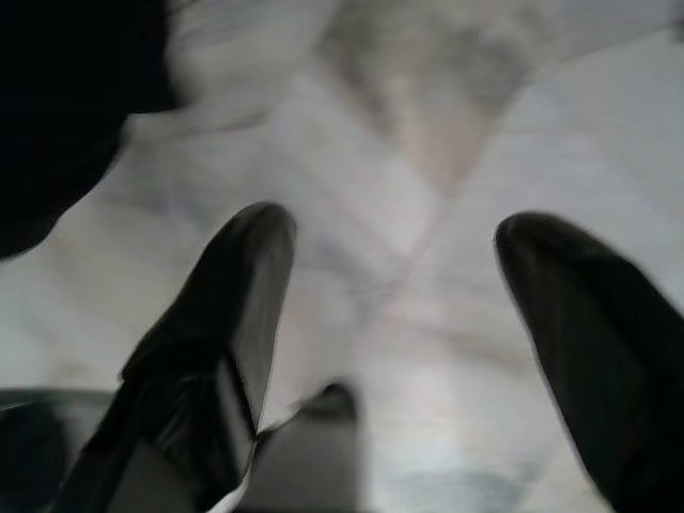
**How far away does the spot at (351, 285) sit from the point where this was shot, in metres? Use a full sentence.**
From the viewpoint of this photo, the spot at (351, 285) is 0.625 m away.

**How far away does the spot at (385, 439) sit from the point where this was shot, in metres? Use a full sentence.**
From the viewpoint of this photo, the spot at (385, 439) is 0.608 m away.

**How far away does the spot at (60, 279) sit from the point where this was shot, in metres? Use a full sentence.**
From the viewpoint of this photo, the spot at (60, 279) is 0.805 m away.

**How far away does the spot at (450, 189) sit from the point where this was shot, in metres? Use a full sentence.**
From the viewpoint of this photo, the spot at (450, 189) is 0.628 m away.

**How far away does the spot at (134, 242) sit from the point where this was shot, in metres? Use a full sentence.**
From the viewpoint of this photo, the spot at (134, 242) is 0.802 m away.

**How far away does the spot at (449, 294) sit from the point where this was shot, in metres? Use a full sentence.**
From the viewpoint of this photo, the spot at (449, 294) is 0.617 m away.

